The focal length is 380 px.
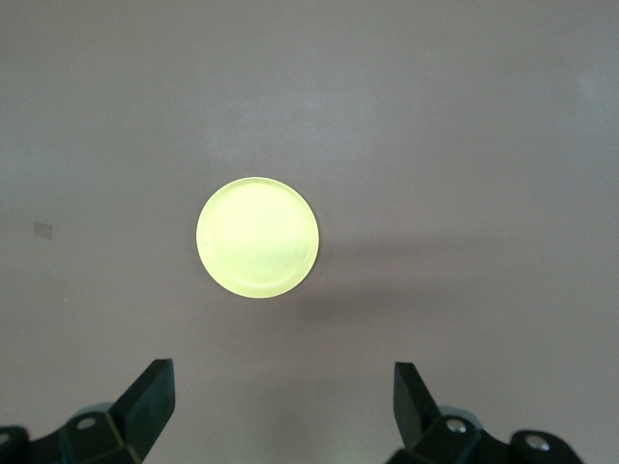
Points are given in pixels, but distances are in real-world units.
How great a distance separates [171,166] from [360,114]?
0.30 metres

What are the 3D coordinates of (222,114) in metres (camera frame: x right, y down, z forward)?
(-0.133, -0.178, 0.559)

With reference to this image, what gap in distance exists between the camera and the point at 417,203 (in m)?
0.57

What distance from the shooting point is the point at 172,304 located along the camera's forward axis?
1.978ft

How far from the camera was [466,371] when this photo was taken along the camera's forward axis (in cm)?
59.9

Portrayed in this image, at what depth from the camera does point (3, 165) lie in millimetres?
581

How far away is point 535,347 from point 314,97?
52.0 centimetres

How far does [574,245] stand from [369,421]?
0.43 m

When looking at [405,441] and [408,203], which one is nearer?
[405,441]

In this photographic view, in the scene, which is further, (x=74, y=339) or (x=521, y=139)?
(x=74, y=339)

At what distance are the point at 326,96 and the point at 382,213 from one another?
19.3 centimetres

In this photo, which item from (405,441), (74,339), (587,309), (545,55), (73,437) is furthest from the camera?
(74,339)

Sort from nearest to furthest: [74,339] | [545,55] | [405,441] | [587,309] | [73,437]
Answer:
1. [73,437]
2. [405,441]
3. [545,55]
4. [587,309]
5. [74,339]

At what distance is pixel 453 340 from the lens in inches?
23.34

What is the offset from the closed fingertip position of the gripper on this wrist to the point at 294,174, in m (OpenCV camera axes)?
(-0.016, -0.149, 0.404)

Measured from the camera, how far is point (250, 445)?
63.3 centimetres

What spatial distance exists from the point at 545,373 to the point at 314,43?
62.5 cm

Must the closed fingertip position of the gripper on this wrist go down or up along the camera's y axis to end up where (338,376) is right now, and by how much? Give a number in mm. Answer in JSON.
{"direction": "down", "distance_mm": 174}

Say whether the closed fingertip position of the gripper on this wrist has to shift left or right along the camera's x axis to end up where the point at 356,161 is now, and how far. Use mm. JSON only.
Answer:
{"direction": "right", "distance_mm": 77}

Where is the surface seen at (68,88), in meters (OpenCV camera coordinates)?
(-0.369, -0.220, 0.561)

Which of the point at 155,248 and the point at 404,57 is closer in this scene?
the point at 404,57

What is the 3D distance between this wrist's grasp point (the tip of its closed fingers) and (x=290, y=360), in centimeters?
46.9

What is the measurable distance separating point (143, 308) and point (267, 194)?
277mm

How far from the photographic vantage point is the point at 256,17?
1.762ft

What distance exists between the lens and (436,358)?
598 mm

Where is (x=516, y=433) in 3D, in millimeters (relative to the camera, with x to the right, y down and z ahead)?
(54, 53, 98)

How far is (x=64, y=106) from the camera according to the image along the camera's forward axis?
565mm
